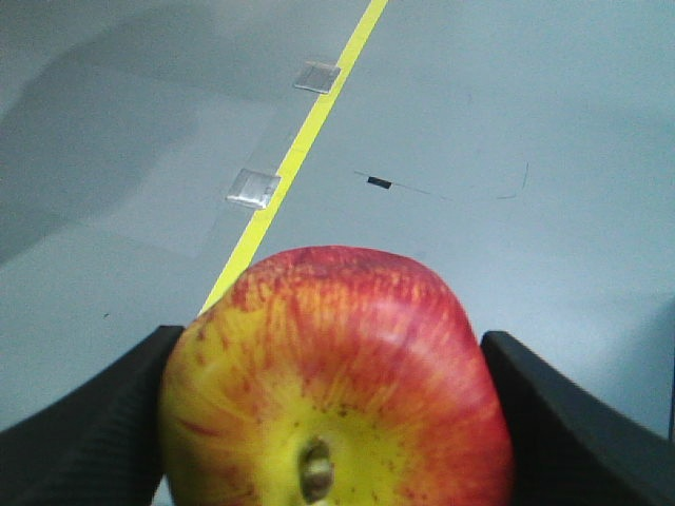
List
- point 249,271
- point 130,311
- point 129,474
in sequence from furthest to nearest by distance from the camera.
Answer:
point 130,311
point 249,271
point 129,474

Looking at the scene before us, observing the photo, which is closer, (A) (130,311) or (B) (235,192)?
(A) (130,311)

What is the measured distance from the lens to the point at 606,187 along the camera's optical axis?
1.319 metres

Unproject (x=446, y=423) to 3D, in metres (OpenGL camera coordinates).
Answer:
(0.020, -0.034, -0.094)

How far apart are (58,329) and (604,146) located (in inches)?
57.26

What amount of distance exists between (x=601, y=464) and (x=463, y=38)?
5.769 ft

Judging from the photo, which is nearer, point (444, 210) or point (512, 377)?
point (512, 377)

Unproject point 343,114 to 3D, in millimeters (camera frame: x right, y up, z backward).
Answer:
(21, 360, -1539)

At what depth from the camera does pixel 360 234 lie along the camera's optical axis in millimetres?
1311

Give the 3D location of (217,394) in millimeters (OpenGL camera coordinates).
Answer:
(-21, -29, -93)

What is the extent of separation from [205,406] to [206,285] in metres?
1.222

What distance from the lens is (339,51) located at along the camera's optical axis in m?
1.684

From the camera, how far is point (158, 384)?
0.102 meters

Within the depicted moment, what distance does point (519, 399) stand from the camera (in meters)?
0.099

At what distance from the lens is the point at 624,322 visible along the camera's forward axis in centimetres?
113.5

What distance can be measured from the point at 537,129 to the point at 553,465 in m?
1.485

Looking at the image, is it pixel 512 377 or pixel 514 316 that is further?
pixel 514 316

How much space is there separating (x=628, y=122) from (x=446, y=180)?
0.527 m

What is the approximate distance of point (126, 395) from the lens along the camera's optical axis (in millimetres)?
89

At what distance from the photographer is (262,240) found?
4.361 feet

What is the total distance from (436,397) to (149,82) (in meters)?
1.788

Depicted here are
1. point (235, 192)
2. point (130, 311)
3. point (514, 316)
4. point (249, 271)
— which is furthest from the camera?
point (235, 192)

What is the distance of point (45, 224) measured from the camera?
1.420 m
